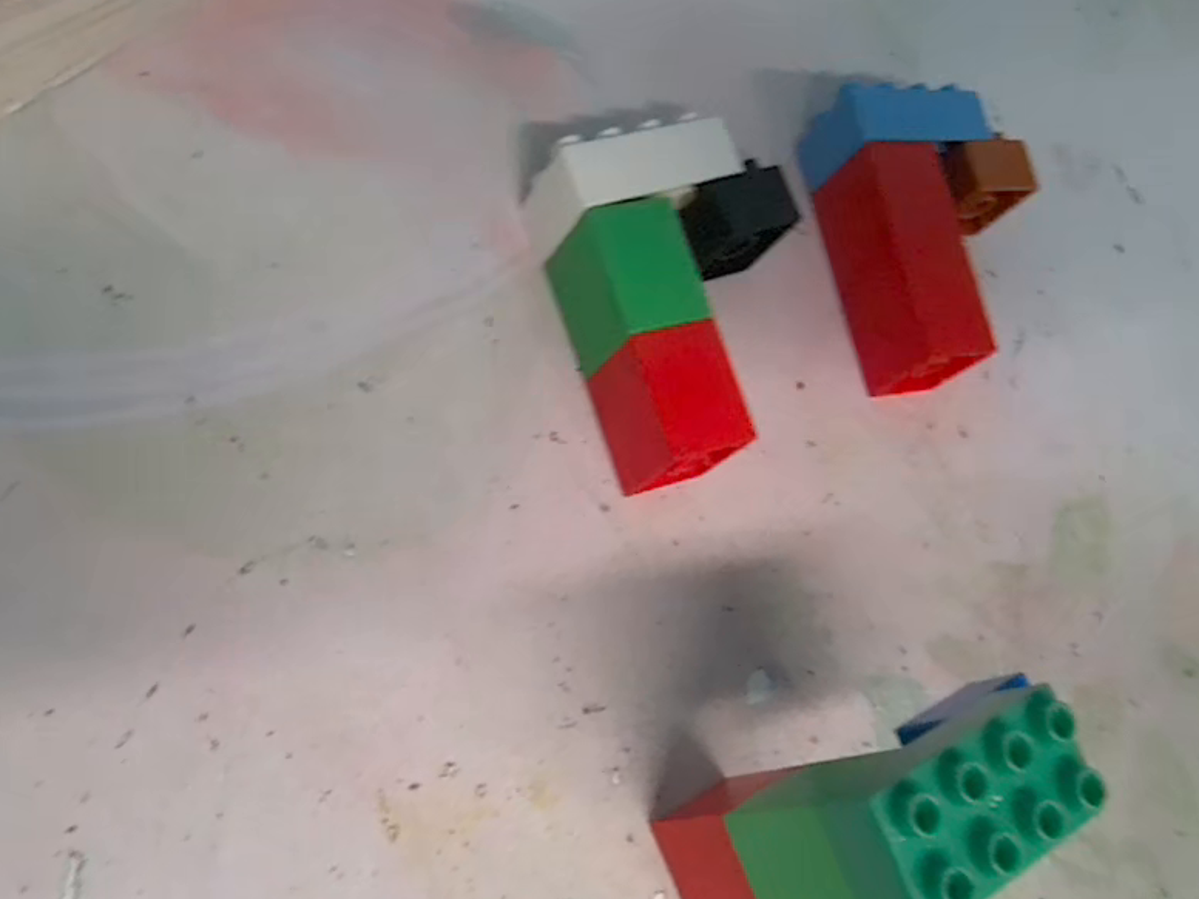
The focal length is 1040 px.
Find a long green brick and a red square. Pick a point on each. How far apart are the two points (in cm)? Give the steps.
Long green brick: at (628, 282), depth ≈ 31.3 cm
Red square: at (670, 404), depth ≈ 30.8 cm
Difference across the image ≈ 3.7 cm
Depth difference = 31.3 - 30.8 = 0.5 cm
Distance = sqrt(difference across the image^2 + depth difference^2) = sqrt(3.7^2 + 0.5^2) = 3.7 cm
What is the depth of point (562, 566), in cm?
31.7
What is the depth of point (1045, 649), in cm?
38.6
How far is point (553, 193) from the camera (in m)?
0.325
